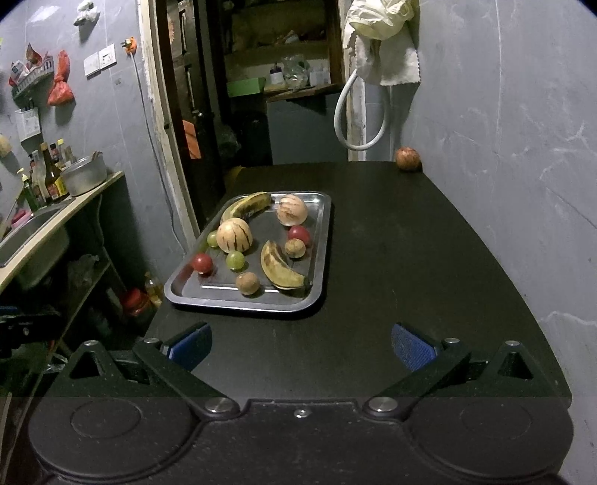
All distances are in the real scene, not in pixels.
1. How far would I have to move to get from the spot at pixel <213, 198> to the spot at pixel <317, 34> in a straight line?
1.489 m
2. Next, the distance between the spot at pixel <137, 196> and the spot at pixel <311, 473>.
1.279 m
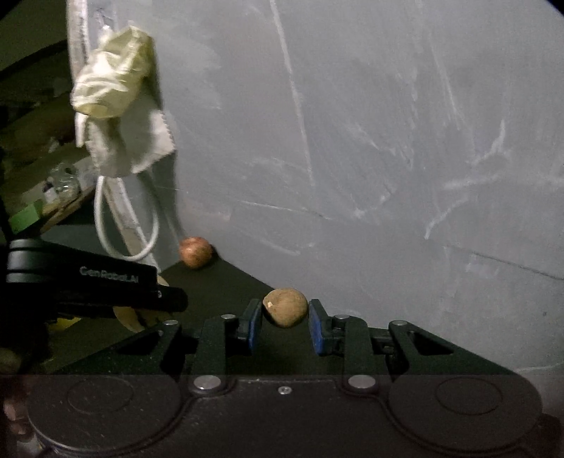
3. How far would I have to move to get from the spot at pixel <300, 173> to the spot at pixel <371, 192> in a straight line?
0.076 m
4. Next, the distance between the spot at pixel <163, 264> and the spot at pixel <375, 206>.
0.737 m
